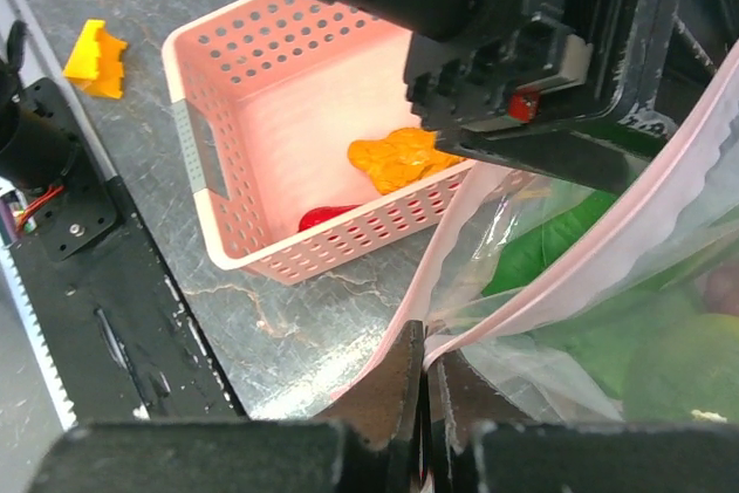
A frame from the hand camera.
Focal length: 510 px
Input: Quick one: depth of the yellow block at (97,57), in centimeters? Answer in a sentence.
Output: The depth of the yellow block at (97,57) is 46.8 centimeters.
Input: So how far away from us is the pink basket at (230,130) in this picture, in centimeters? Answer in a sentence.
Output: Measured from the camera, the pink basket at (230,130) is 41.9 centimeters away.
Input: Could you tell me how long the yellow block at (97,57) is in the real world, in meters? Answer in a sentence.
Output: Judging from the image, the yellow block at (97,57) is about 0.073 meters long.
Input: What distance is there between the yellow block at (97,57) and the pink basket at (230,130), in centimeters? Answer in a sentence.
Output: The vector from the yellow block at (97,57) to the pink basket at (230,130) has a length of 17.3 centimeters.
